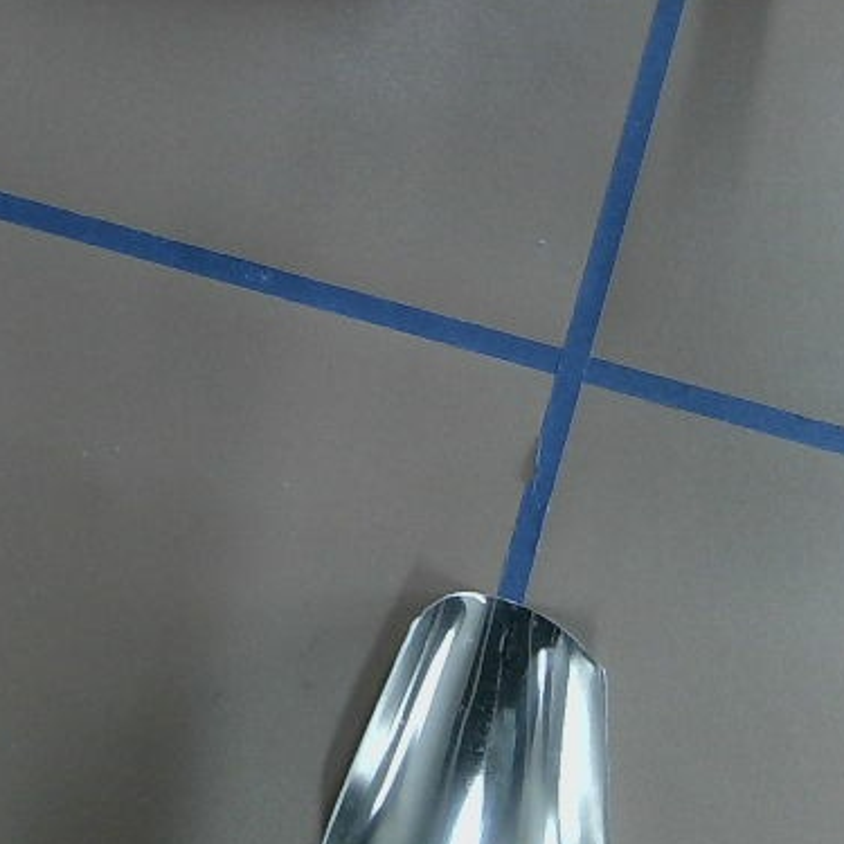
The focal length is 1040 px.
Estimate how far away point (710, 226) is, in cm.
38.9
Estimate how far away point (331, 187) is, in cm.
38.7
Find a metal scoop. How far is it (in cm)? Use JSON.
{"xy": [467, 827], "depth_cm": 35.0}
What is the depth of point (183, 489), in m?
0.38
